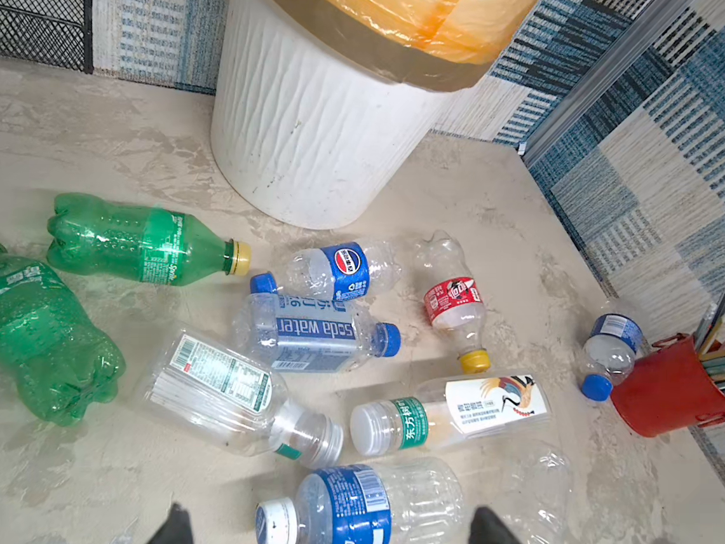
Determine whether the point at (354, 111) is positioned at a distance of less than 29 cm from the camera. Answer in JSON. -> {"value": false}
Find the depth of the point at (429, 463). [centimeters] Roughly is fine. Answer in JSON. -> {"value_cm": 36}
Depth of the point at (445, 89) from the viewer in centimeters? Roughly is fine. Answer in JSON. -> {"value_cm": 38}
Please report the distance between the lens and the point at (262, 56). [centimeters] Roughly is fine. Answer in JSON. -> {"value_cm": 36}
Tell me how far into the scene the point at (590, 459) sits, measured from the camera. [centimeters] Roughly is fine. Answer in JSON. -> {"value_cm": 52}
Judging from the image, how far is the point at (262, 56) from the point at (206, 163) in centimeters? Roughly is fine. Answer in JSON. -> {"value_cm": 16}
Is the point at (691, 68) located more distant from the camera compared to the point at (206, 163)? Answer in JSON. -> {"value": true}
